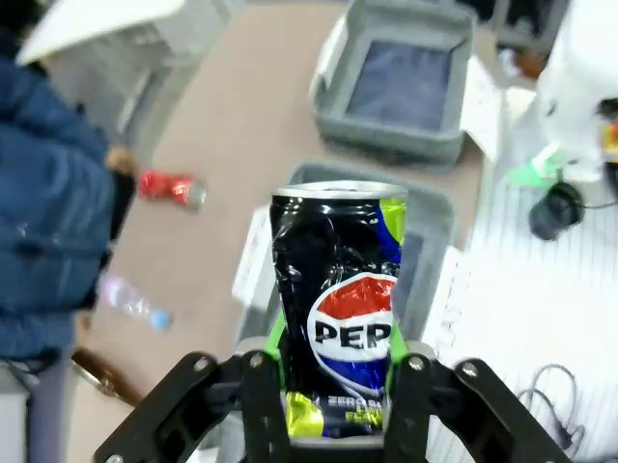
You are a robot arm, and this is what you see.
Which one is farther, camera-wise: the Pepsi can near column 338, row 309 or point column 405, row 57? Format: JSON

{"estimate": "point column 405, row 57"}

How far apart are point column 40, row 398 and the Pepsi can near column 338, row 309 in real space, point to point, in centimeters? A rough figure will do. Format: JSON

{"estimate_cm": 256}

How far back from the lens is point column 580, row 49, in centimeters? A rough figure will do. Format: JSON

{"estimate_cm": 31}

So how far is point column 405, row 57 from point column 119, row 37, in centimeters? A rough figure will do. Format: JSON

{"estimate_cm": 217}

